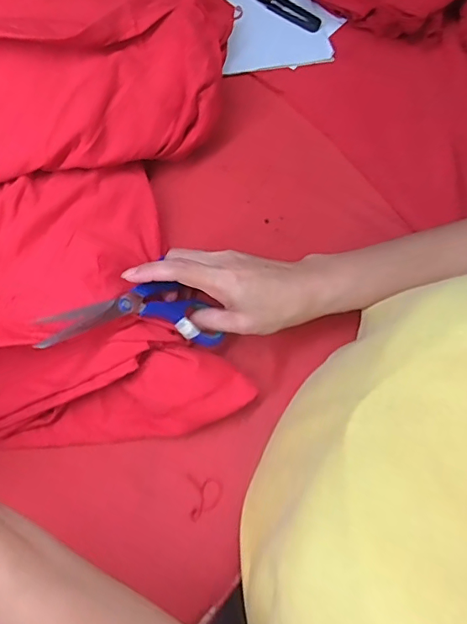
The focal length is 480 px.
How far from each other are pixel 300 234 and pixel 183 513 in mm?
267

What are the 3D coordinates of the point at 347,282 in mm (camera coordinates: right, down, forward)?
(80, -31, 397)

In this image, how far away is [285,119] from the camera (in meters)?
0.506

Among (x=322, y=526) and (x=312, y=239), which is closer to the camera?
(x=322, y=526)

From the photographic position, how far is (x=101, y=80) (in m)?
0.369

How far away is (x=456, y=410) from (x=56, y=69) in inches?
14.24

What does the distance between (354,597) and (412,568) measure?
2.7cm

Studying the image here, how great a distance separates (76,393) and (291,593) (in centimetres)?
19.7

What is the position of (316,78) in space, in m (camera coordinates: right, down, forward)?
(0.088, -0.269, 0.523)

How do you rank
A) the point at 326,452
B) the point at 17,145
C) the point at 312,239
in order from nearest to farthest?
the point at 326,452, the point at 17,145, the point at 312,239

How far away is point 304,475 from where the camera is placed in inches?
12.39

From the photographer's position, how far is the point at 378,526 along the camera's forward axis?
253 mm

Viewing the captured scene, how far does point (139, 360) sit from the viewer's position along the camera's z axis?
0.387 metres

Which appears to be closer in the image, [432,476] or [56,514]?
[432,476]

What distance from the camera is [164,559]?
413mm

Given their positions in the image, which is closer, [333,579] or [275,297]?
[333,579]

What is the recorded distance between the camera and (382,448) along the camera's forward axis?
27.6 cm

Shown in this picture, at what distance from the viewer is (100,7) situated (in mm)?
359

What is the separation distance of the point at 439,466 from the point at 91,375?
0.239m

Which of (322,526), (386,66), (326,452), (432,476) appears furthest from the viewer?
(386,66)

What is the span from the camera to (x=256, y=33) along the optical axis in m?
0.520

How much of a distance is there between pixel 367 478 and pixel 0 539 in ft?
0.672

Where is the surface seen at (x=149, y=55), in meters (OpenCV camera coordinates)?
(-0.077, -0.234, 0.384)
